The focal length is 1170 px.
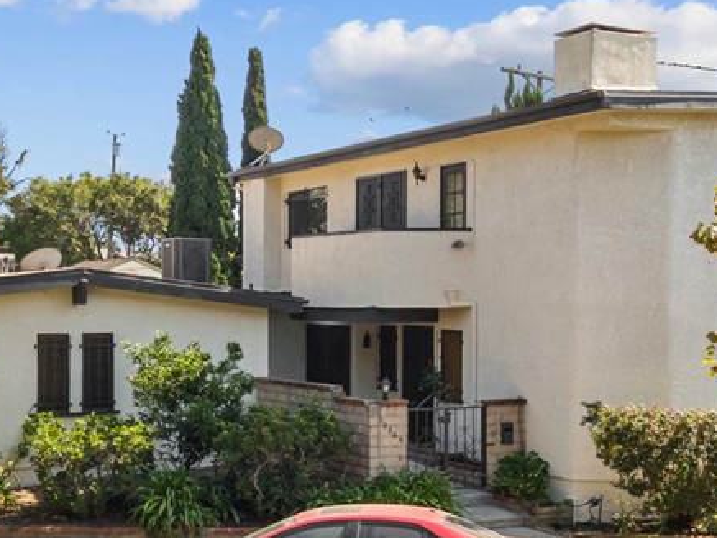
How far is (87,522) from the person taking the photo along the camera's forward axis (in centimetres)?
1485

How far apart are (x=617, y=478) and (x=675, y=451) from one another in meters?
1.55

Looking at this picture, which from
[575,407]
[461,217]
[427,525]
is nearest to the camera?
[427,525]

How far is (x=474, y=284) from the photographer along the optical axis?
18159 millimetres

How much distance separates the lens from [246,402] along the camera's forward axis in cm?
1880

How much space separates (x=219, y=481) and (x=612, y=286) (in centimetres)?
590

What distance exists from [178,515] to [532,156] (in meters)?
7.13

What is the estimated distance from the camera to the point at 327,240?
21211 millimetres

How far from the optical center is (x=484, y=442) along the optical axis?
16462mm

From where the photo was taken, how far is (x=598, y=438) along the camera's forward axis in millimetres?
14589

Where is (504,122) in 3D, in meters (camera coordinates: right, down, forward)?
(2.12, -2.12, 16.95)

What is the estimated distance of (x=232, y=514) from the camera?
14.7 metres

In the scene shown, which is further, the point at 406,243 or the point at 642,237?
the point at 406,243

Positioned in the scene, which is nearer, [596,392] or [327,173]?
[596,392]

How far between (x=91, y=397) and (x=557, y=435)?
7.01m

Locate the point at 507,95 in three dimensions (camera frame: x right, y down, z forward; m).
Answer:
(6.01, -6.94, 47.06)

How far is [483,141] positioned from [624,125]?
3107 millimetres

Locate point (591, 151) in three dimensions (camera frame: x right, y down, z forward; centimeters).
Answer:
(320, -161, 1598)

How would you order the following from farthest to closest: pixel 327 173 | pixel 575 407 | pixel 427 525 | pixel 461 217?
pixel 327 173
pixel 461 217
pixel 575 407
pixel 427 525

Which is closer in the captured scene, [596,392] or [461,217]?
[596,392]

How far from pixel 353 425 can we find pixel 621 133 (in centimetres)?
540

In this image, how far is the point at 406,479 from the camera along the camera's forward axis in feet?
48.6

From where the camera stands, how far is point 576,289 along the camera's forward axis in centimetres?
1588
